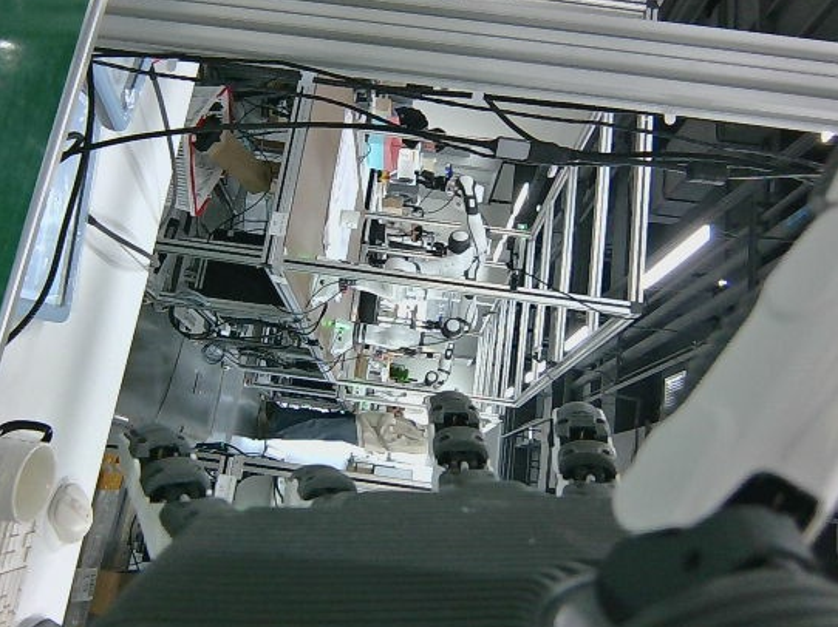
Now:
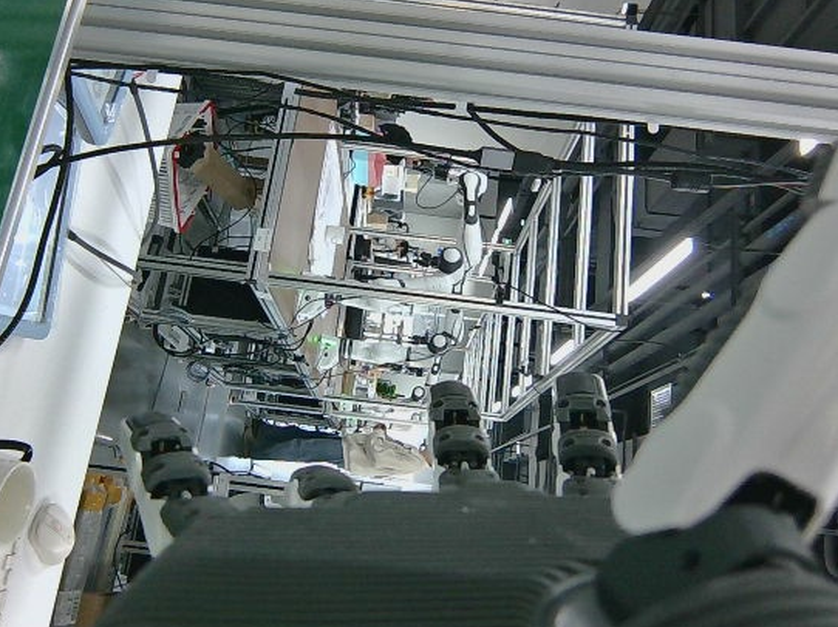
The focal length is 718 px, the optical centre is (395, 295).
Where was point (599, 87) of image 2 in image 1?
[616, 77]
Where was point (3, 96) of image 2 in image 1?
[29, 85]
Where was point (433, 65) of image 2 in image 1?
[450, 55]
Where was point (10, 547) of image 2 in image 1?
[30, 525]
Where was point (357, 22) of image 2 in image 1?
[375, 11]
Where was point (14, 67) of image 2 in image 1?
[39, 58]
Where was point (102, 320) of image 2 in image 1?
[120, 303]
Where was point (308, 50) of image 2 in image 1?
[326, 39]
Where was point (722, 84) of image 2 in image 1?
[741, 75]
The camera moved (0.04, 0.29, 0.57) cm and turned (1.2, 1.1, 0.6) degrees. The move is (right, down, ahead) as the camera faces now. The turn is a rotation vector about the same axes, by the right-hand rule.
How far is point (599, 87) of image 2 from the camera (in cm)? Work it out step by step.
Match in image 1: (616, 77)
Lens distortion: small
With the camera's turn undone = (616, 77) rotated by (-1.2, -1.1, -0.6) degrees = (598, 92)
Disparity in y = 92 − 87 = 5 px, too small to triangulate
Depth ≈ 52.4 cm
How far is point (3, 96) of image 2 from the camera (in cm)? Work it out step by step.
Match in image 1: (29, 85)
Lens distortion: small
With the camera's turn undone = (29, 85) rotated by (-1.2, -1.1, -0.6) degrees = (12, 103)
Disparity in x = 12 − 3 = 9 px, too small to triangulate
Depth ≈ 31.6 cm
